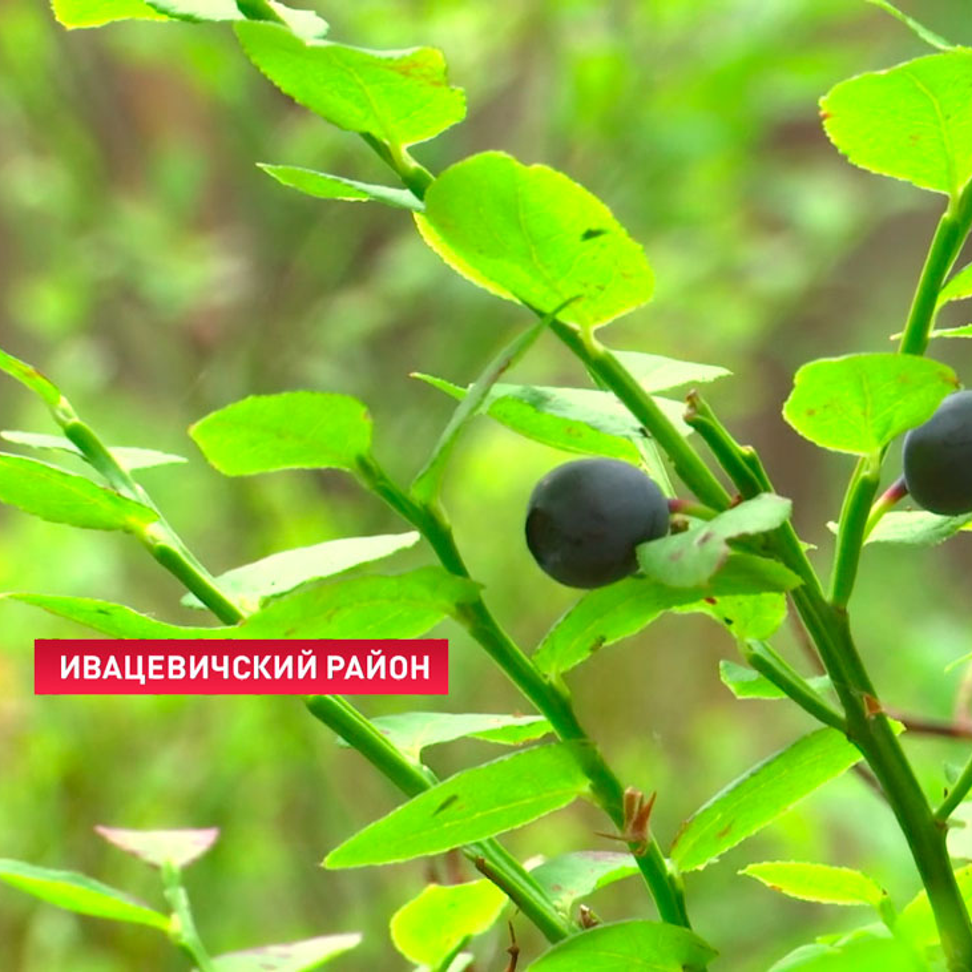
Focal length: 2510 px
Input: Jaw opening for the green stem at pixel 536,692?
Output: Something like 2 millimeters.
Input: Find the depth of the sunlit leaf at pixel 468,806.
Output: It's 133 millimeters away.
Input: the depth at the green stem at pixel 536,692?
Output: Approximately 138 millimeters.
